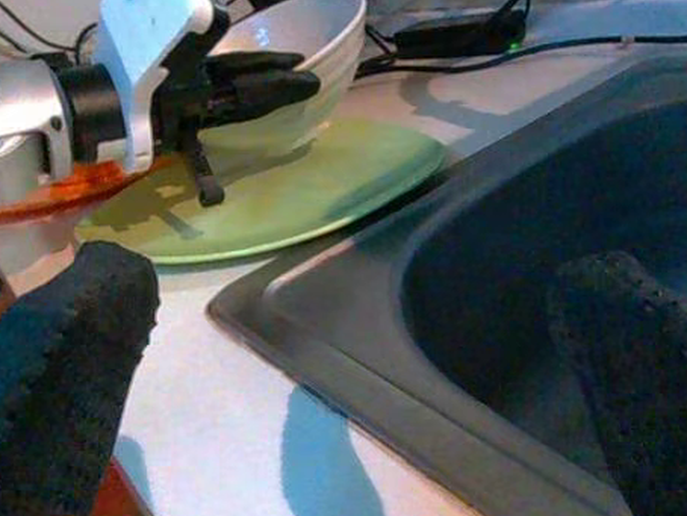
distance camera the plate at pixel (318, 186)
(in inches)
15.3 in

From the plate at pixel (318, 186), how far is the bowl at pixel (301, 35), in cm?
13.3 cm

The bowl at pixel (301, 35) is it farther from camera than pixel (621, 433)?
yes

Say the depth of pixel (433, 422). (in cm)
20.7 cm

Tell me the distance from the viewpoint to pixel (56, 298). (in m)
0.075 m

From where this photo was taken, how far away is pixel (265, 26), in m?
0.453 m

